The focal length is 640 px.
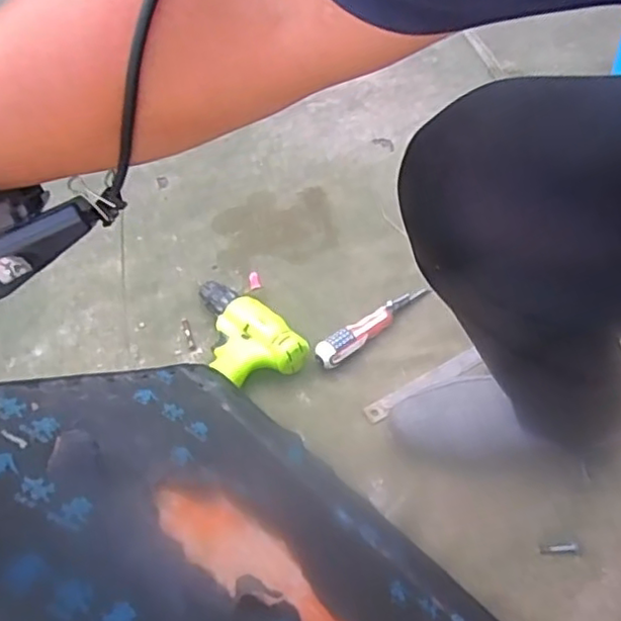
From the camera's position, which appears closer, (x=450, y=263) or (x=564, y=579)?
(x=450, y=263)

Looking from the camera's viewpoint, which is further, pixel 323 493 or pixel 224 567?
pixel 323 493

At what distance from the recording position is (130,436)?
1.690 ft

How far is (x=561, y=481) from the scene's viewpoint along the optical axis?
0.678 meters

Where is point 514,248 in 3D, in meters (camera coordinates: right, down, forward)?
(0.116, -0.035, 0.363)

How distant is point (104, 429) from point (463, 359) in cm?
44.5

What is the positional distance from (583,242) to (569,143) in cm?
5.6

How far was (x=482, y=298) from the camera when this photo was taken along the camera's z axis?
16.47 inches

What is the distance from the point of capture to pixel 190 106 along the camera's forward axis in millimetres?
272

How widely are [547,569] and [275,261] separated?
49.9 centimetres

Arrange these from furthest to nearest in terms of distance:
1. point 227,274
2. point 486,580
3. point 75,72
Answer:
point 227,274, point 486,580, point 75,72

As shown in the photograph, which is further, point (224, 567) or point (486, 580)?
point (486, 580)

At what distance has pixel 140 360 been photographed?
2.605 ft

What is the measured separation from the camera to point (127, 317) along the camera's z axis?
0.841 m

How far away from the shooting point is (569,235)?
0.356 m

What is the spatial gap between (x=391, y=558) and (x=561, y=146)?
0.381 meters

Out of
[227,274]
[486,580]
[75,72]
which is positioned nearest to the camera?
[75,72]

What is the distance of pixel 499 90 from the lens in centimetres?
37.3

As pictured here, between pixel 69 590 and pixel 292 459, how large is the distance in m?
0.302

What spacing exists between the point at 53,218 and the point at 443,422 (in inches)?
18.79

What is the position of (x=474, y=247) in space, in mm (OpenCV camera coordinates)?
(95, -36, 368)

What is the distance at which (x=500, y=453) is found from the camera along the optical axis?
68.1 cm

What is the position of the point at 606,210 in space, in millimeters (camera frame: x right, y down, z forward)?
(162, -55, 351)
